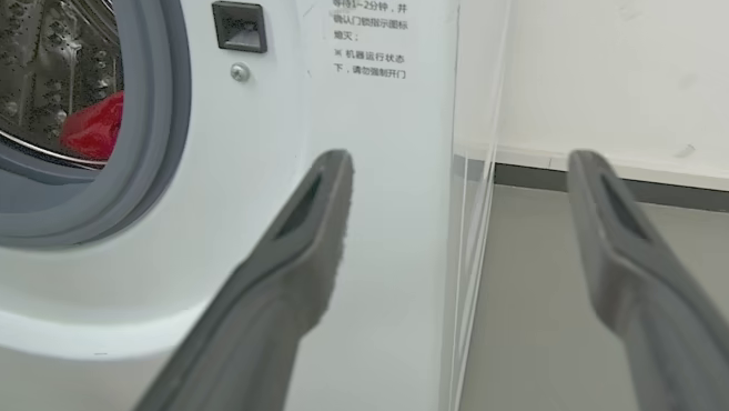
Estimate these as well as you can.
* **closer to camera (point (51, 171) vs point (722, 79)):** Point (51, 171)
* **point (216, 99) z-depth:** 27.5 cm
* **sensor-to-point (695, 186) distance:** 81.6 cm
* **distance point (722, 79) to point (695, 186):** 18.3 cm
* **closest between point (33, 292) and point (275, 306):** Point (275, 306)
